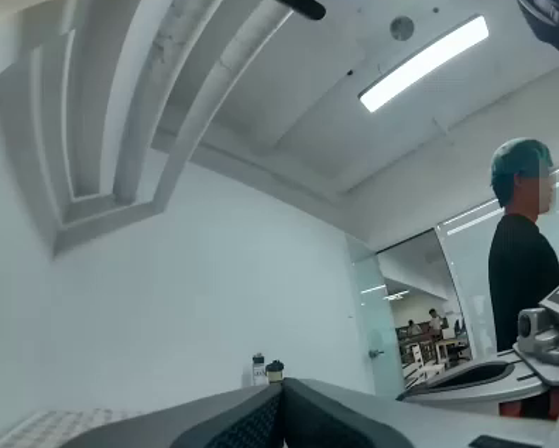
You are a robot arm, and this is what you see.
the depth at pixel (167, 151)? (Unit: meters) 1.279 m
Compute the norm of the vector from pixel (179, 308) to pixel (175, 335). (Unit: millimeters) 125 mm
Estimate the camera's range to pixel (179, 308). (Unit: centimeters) 87.6 cm
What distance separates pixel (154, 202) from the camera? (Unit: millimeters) 1058 mm
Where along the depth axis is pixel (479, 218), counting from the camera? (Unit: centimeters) 188.2 cm
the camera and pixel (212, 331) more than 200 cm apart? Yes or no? no
